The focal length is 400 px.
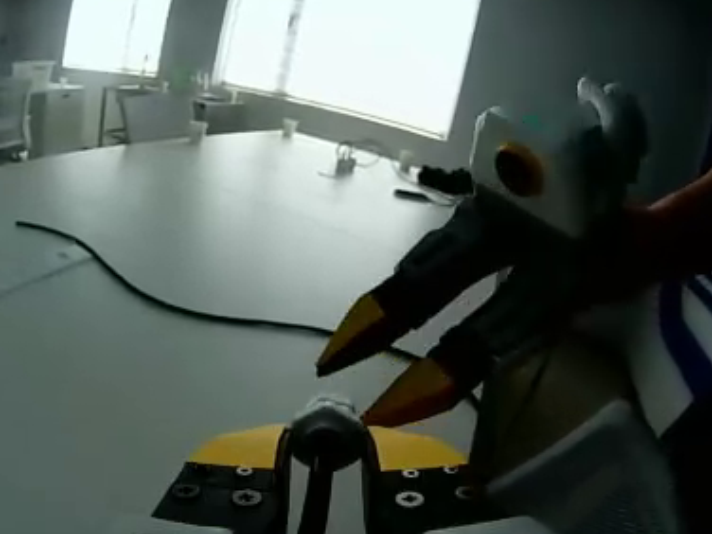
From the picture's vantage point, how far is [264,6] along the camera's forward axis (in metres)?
2.571

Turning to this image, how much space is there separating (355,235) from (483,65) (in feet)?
6.083

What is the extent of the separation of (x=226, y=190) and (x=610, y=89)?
923 millimetres

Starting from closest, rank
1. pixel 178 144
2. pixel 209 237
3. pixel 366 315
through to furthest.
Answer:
pixel 366 315 < pixel 209 237 < pixel 178 144

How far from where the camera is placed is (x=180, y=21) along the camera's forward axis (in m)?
2.780

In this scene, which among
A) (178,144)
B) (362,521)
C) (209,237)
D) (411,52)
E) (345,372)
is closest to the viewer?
(362,521)

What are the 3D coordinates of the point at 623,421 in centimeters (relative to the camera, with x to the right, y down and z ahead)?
(20.6, 11.9, 24.0)

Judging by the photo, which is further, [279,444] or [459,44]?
[459,44]

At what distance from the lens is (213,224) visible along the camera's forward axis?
75.1cm

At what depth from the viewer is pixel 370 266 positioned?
756 millimetres

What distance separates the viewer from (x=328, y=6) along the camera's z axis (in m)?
2.408

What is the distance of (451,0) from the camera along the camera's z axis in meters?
2.104

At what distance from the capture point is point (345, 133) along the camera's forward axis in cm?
260.6

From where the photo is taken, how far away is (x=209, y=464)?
0.084m

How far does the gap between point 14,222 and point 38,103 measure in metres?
3.038

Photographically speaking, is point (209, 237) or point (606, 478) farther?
point (209, 237)

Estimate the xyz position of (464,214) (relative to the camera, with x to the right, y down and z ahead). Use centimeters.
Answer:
(6.5, -3.0, 23.0)

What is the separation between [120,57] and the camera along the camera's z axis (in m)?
3.141

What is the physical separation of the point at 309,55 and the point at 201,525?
297.7 centimetres

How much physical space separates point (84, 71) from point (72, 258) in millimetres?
4339

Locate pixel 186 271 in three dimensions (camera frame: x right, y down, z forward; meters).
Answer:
(-0.255, 0.009, 0.568)

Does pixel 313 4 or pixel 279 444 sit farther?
pixel 313 4

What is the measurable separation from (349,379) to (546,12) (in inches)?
95.91
